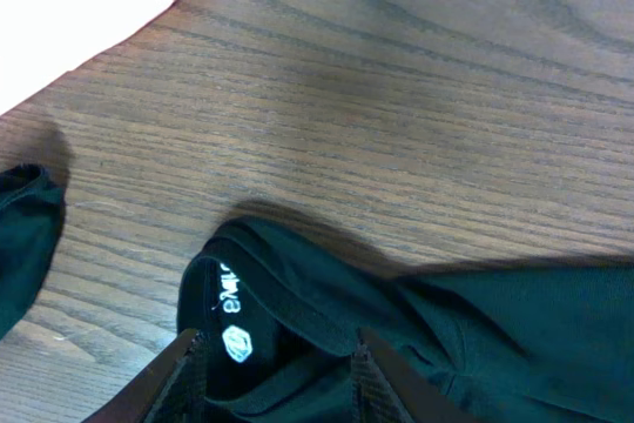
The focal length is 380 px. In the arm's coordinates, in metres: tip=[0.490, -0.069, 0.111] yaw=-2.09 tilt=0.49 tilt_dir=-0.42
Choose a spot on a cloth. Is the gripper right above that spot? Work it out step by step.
Cloth: pixel (518, 338)
Going straight down, the gripper lands at: (277, 284)
Error right in the picture ≈ 0.128 m
Error up in the picture ≈ -0.029 m
Picture right, in the arm's axes = (cos(yaw), sin(yaw)) = (cos(-2.09), sin(-2.09)) = (-0.496, -0.868)
Picture up, in the arm's axes = (-sin(yaw), cos(yaw)) = (0.868, -0.496)
Move = error right × picture right + error up × picture up = 0.128 × (-0.496, -0.868) + (-0.029) × (0.868, -0.496) = (-0.089, -0.097) m
Target = tip + move = (0.490, -0.069) + (-0.089, -0.097) = (0.401, -0.166) m
Distance to move = √((-0.089)² + (-0.097)²) = 0.132 m
Lined up (within 0.02 m)? 0.132 ≥ 0.02, so no
